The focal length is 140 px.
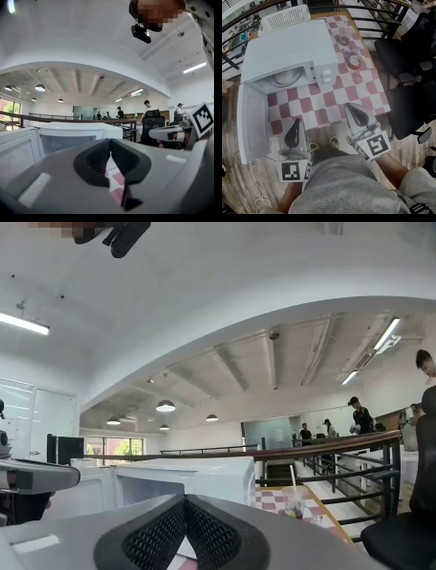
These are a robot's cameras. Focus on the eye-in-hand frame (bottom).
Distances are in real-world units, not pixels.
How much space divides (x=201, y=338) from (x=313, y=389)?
15.641ft

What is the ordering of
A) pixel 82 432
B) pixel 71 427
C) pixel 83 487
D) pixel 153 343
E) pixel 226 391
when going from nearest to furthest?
pixel 83 487 < pixel 153 343 < pixel 71 427 < pixel 82 432 < pixel 226 391

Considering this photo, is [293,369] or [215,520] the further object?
[293,369]

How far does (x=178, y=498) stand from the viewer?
8.4 centimetres

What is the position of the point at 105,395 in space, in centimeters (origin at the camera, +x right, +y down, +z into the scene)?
(-204.2, -8.8, 217.7)

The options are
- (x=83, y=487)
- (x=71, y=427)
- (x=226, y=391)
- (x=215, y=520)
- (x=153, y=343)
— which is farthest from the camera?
(x=226, y=391)

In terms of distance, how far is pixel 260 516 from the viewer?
67mm

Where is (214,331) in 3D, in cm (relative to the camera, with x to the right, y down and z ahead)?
(-1.9, -63.7, 142.7)

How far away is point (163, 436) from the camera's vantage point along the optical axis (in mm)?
5131

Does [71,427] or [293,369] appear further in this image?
[293,369]

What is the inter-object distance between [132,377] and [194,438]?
152.39 inches

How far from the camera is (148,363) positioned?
169.7 cm

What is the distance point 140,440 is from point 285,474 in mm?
5014

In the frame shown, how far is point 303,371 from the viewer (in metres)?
4.595

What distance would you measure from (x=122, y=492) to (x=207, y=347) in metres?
1.540

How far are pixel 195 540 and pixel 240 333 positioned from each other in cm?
161.0

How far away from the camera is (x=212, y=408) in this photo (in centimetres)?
568.5

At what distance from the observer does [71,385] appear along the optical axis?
2.209 m

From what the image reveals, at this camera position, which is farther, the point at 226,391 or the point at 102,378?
the point at 226,391

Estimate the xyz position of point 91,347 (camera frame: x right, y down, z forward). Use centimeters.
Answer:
(-289.9, -130.9, 261.0)

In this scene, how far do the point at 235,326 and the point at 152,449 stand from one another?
4958 mm

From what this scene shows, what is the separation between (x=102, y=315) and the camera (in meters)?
2.134

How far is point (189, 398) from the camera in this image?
5.641 metres
